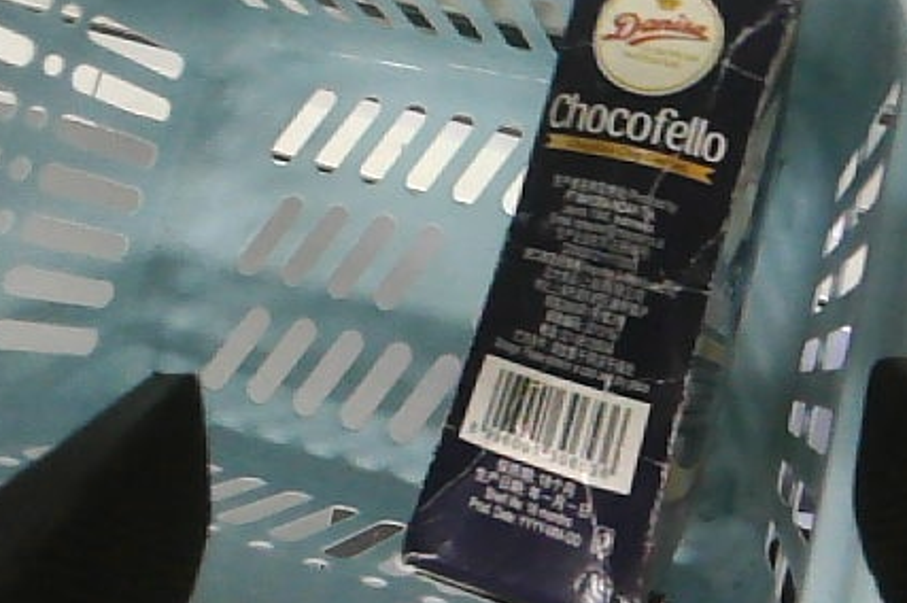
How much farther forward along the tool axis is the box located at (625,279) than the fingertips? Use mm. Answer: 57 mm
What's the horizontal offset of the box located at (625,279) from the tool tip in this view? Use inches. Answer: 0.7 in to the right
